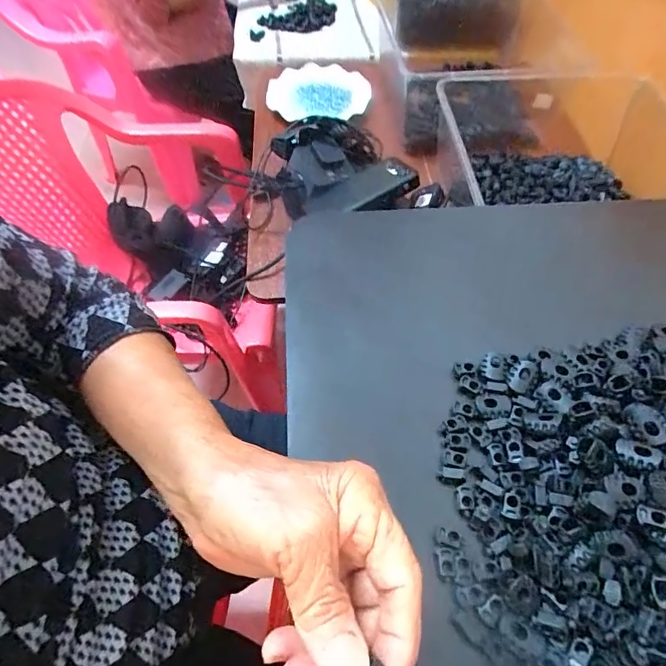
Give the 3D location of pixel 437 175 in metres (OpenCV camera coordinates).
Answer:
(0.185, -0.279, 0.788)

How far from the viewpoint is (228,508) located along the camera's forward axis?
19.1 cm

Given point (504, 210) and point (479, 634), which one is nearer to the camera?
point (479, 634)

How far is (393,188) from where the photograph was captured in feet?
2.075

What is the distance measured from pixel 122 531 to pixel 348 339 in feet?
1.252

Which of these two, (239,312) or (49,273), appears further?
(239,312)

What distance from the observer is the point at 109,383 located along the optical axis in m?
0.267

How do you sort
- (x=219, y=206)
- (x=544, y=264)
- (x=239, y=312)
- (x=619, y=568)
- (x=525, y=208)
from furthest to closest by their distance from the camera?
1. (x=219, y=206)
2. (x=239, y=312)
3. (x=544, y=264)
4. (x=525, y=208)
5. (x=619, y=568)

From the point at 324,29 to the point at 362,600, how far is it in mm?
1265

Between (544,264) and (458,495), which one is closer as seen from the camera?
(458,495)

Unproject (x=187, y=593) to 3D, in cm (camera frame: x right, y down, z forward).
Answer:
(-9.6, 17.2, 30.4)

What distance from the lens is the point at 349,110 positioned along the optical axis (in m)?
0.829

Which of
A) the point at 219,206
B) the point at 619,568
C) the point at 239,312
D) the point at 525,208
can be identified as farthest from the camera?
the point at 219,206

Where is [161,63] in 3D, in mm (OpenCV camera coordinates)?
(-425, -668, 1108)

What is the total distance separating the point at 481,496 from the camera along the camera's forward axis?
257mm

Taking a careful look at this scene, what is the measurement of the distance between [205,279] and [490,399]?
2.210 feet

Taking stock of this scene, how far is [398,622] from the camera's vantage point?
7.17 inches

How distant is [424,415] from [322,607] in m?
0.435

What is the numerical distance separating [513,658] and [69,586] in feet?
0.738

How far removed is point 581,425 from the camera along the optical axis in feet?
0.858

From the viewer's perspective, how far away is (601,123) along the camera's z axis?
708 mm

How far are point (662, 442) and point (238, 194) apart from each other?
91.8 centimetres

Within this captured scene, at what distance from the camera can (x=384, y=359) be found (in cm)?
59.4
